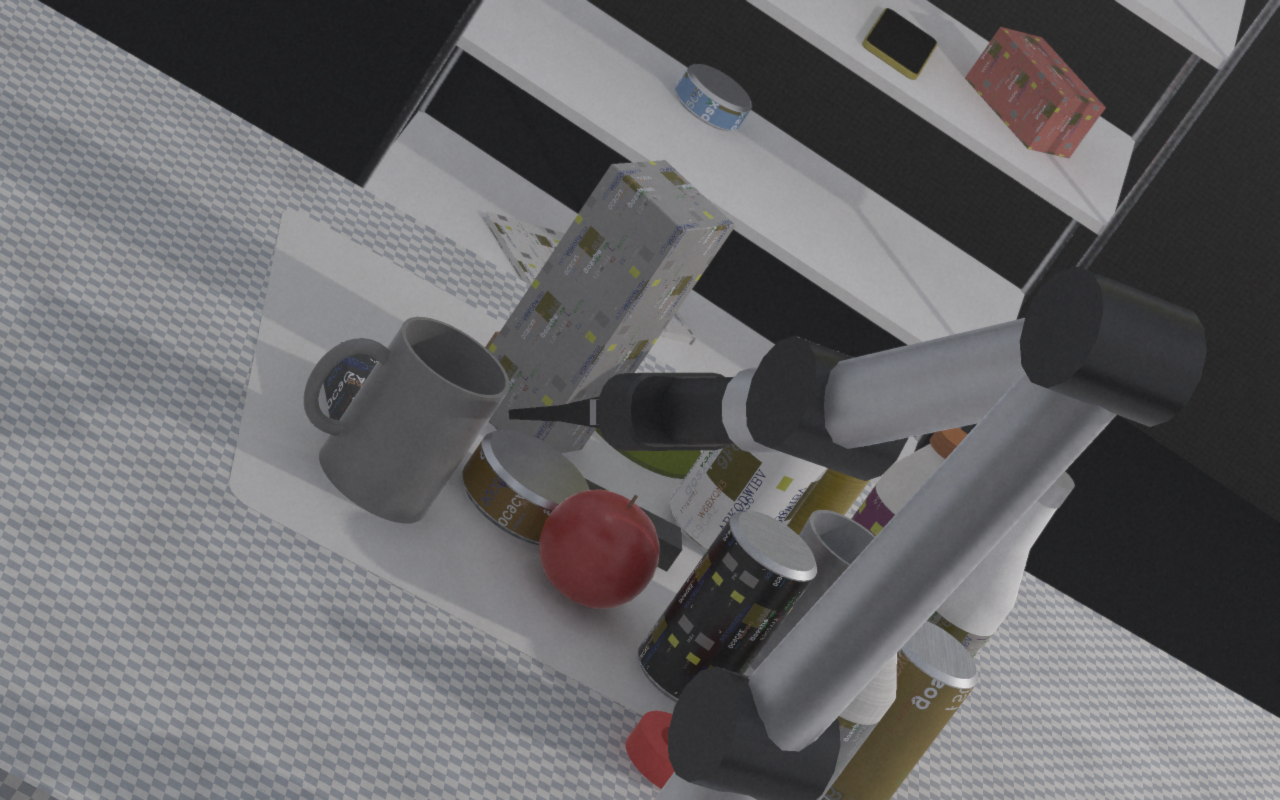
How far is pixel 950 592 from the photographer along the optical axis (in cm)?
255.4

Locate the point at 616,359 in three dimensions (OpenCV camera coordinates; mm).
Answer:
(-16, -28, 3116)

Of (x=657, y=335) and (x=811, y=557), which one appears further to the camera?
(x=657, y=335)

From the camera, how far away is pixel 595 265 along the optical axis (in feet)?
10.117

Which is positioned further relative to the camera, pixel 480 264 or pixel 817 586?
pixel 480 264

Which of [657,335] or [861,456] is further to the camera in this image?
[657,335]

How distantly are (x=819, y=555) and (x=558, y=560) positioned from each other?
17.9cm

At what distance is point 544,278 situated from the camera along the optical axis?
3106 millimetres

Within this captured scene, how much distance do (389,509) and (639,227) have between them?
0.274 metres

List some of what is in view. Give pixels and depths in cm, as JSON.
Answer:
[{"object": "mug", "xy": [407, 416], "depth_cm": 291.1}]

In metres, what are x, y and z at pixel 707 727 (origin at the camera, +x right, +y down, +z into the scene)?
(0.039, 0.187, 2.616)

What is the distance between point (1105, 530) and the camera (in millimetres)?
6089

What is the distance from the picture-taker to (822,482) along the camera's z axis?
3.210 metres

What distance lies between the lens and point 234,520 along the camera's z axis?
2836 mm

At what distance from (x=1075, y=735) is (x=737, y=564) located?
1.446 ft

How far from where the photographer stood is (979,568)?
9.826 ft

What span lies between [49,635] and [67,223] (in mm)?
493

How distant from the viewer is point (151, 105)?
3.250 metres
